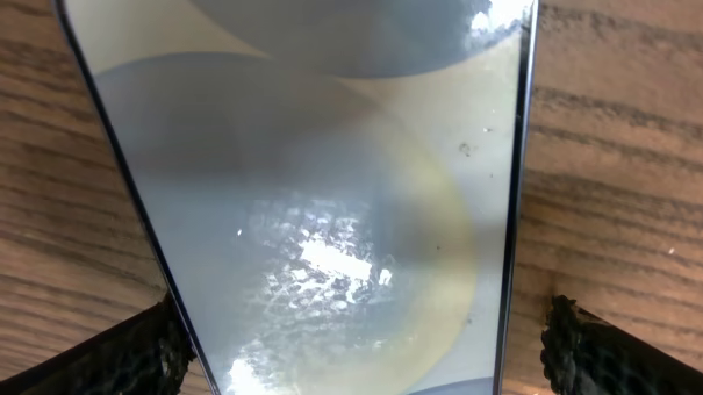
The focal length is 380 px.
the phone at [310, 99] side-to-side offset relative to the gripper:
left by 1.0 centimetres
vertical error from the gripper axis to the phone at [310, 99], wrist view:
up by 5.6 centimetres
